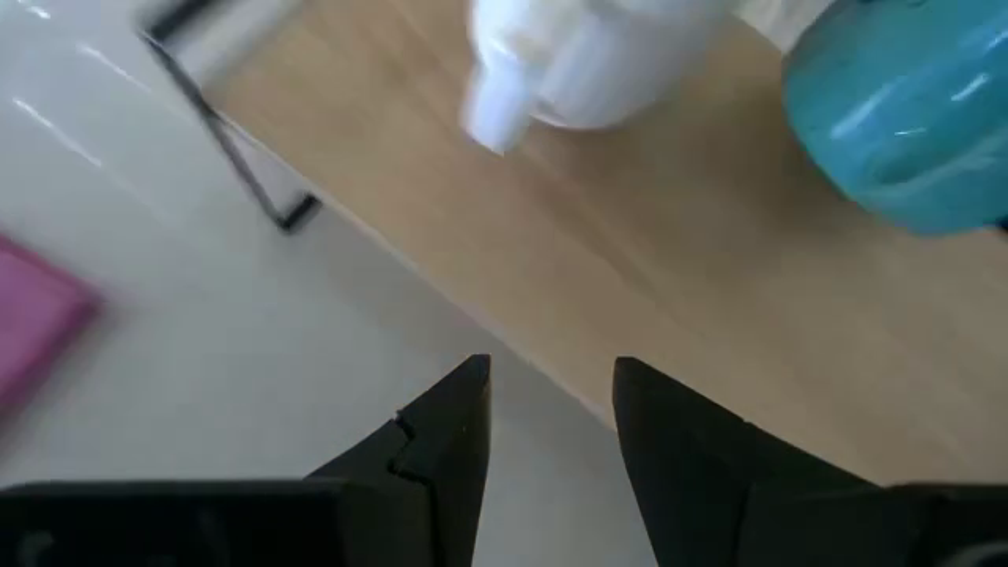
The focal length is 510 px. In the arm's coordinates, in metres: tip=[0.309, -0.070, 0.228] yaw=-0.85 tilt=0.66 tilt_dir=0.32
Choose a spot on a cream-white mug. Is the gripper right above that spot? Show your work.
Cream-white mug: pixel (599, 65)
Spot straight below the gripper: (475, 395)
Gap right in the picture ≈ 0.024 m
Gap up in the picture ≈ 0.097 m
Picture right, in the arm's axes = (cos(yaw), sin(yaw)) = (cos(-0.85), sin(-0.85)) = (0.660, -0.751)
Picture up, in the arm's axes = (-sin(yaw), cos(yaw)) = (0.751, 0.660)
Move = gap right × picture right + gap up × picture up = 0.024 × (0.660, -0.751) + 0.097 × (0.751, 0.660) = (0.089, 0.046) m
New position = tip + move = (0.309, -0.070) + (0.089, 0.046) = (0.398, -0.024) m
Length of the move = √(0.089² + 0.046²) = 0.100 m
Lined up (within 0.02 m)? 0.100 ≥ 0.02, so no
